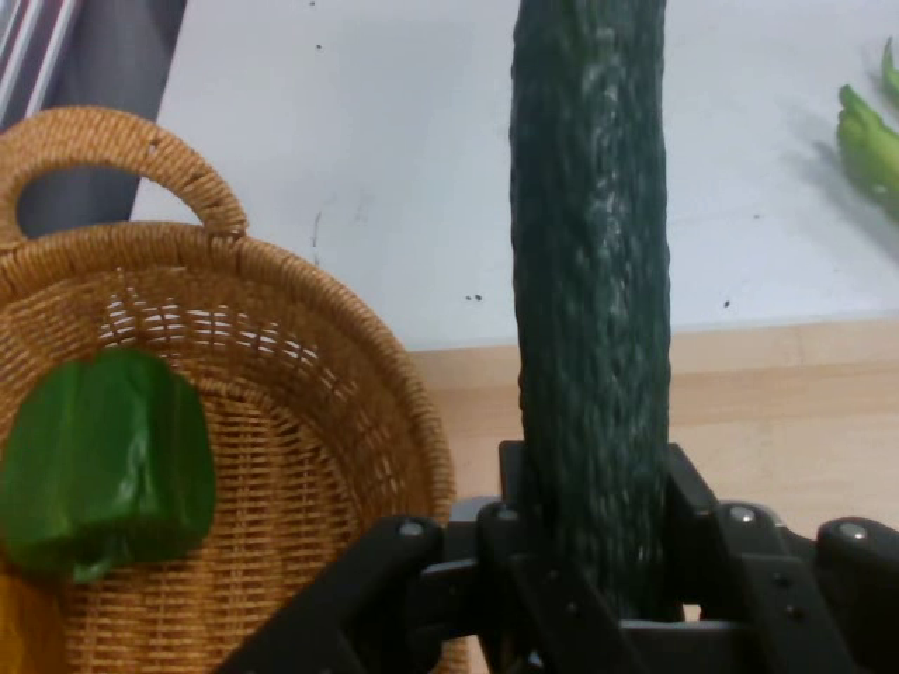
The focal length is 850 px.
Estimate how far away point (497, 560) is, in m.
0.12
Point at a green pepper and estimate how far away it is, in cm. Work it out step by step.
Pixel: (106, 471)
Edges: (108, 350), (108, 573)
Apparent span = 573 - 350 = 223 px
Actual span ≈ 8.3 cm
Distance = focal length · actual span / apparent span = 850 · 8.3 / 223 = 31.6 cm
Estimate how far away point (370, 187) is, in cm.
44.4
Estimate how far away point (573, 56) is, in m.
0.14
